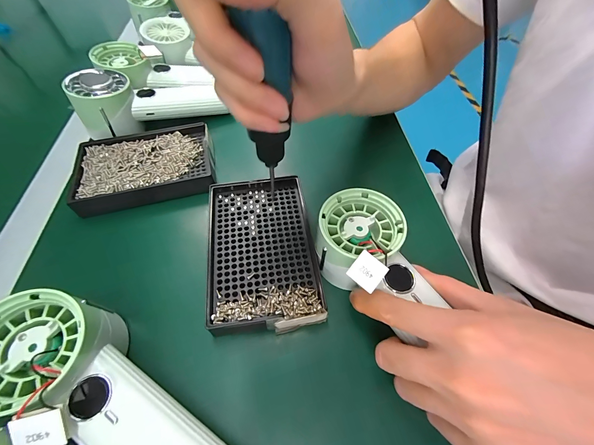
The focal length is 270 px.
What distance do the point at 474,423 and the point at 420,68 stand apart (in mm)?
324

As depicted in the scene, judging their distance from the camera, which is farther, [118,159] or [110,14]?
[110,14]

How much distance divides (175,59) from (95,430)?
42.1cm

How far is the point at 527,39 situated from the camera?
0.210m

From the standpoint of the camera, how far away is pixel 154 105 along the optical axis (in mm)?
317

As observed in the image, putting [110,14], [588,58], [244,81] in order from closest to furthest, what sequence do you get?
[244,81] → [588,58] → [110,14]

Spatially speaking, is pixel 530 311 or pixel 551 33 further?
pixel 551 33

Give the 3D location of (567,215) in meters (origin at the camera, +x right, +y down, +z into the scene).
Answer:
(0.221, -0.006, 0.217)

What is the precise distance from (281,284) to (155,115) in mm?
266

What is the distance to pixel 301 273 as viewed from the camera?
22.3 centimetres

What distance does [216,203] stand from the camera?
10.38 inches

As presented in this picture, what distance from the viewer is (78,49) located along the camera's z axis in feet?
3.853

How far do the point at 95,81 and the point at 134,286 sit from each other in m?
0.233

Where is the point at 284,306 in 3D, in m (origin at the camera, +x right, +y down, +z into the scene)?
(-0.010, 0.064, 0.201)

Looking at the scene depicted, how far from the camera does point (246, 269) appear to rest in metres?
0.224

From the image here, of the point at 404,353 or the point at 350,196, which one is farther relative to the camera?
the point at 350,196

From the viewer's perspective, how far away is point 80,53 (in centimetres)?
118.9

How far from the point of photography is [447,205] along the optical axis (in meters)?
0.352

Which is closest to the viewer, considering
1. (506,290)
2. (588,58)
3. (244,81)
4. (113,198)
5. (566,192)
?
(244,81)

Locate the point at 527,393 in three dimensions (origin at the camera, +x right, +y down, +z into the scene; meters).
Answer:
(0.102, 0.076, 0.117)

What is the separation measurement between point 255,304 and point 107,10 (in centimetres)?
178.6

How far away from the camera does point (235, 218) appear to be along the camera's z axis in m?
0.254

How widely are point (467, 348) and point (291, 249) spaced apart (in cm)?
14.2
